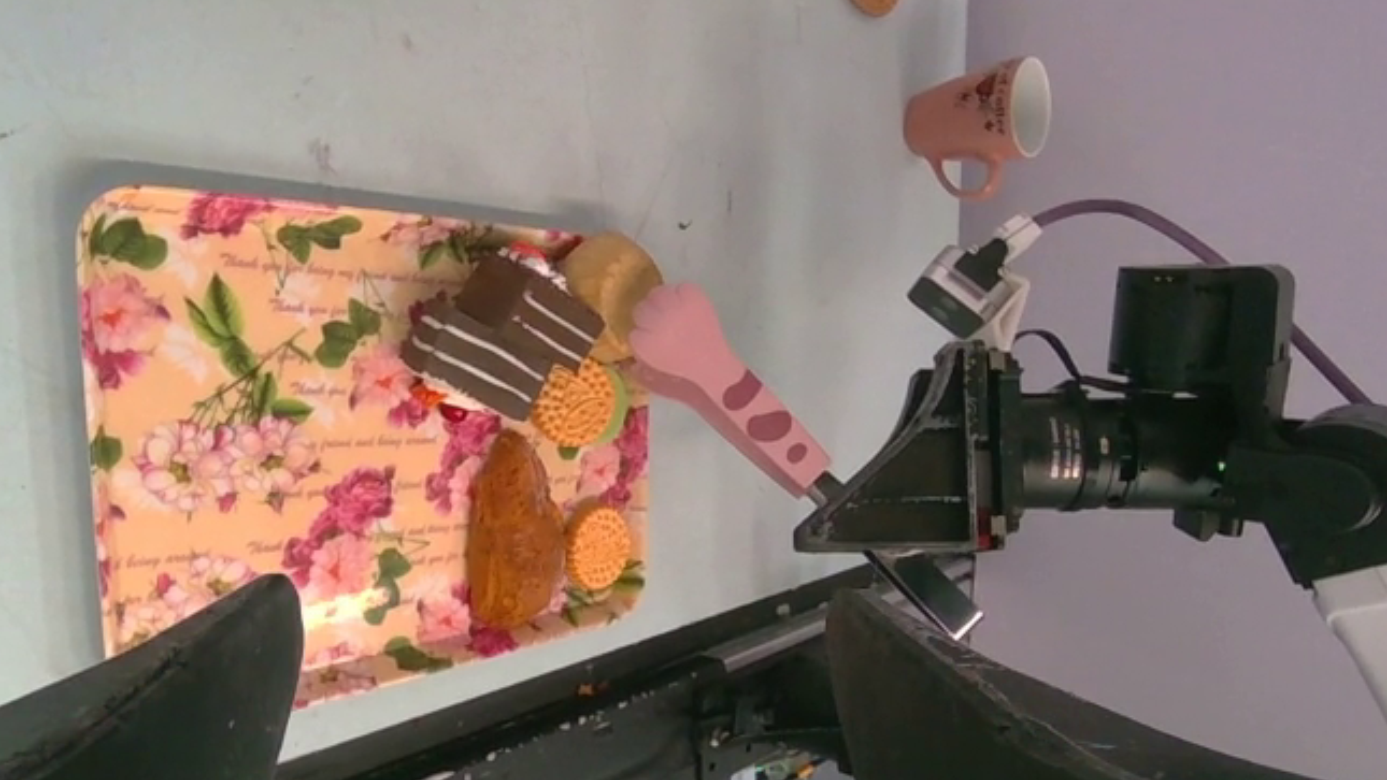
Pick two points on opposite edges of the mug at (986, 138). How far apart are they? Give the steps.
Physical size ≈ 7.8 cm
Opposite edges: (965, 75), (1000, 177)
Apparent size = √((1000 − 965)² + (177 − 75)²) = 108 px
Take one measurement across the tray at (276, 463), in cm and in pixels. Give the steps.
Physical size ≈ 21.5 cm
Opposite edges: (363, 207), (363, 688)
Apparent size = 688 − 207 = 481 px
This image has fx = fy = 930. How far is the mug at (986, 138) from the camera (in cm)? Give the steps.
Distance = focal length × physical size ÷ apparent size = 930 × 7.8 ÷ 108 = 67.2 cm
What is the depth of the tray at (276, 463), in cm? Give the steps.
Distance = focal length × physical size ÷ apparent size = 930 × 21.5 ÷ 481 = 41.6 cm
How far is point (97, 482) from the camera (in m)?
0.341
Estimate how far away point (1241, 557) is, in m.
0.716
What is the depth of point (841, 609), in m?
0.142
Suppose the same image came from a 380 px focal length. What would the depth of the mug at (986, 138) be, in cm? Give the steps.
Distance = focal length × physical size ÷ apparent size = 380 × 7.8 ÷ 108 = 27.4 cm
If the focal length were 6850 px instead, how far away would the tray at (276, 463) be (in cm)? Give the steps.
Distance = focal length × physical size ÷ apparent size = 6850 × 21.5 ÷ 481 = 306.2 cm
